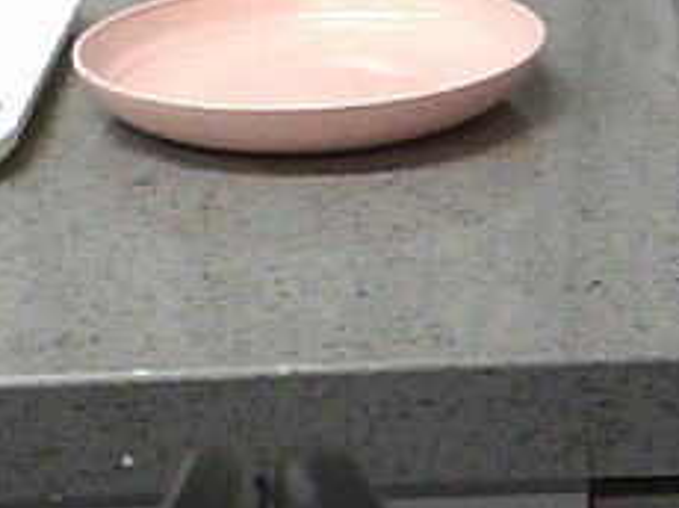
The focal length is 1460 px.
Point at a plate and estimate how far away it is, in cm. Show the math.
Pixel: (290, 63)
Edges: (75, 64), (532, 64)
Apparent size = 532 - 75 = 457 px
True size ~ 18.9 cm
Depth = focal length * true size / apparent size = 1460 * 18.9 / 457 = 60.4 cm
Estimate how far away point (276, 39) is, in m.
0.68
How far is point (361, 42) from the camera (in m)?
0.67
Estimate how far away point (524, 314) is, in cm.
43.4
